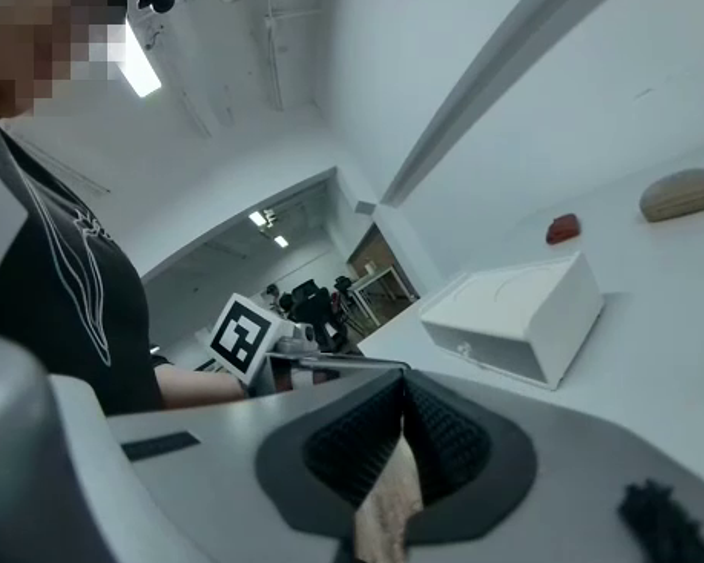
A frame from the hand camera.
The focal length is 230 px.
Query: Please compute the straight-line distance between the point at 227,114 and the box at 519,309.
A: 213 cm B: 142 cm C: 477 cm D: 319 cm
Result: D: 319 cm
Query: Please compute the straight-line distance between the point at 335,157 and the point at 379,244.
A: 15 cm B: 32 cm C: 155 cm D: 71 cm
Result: C: 155 cm
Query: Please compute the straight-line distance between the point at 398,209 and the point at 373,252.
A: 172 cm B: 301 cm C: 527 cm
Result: A: 172 cm
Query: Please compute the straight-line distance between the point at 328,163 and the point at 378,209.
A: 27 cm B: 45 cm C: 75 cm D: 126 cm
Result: C: 75 cm
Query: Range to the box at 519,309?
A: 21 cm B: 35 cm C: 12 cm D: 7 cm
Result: A: 21 cm
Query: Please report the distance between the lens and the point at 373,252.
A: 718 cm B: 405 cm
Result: B: 405 cm
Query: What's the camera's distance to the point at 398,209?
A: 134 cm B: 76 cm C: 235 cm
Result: C: 235 cm
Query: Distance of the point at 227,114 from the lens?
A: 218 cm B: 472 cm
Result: A: 218 cm
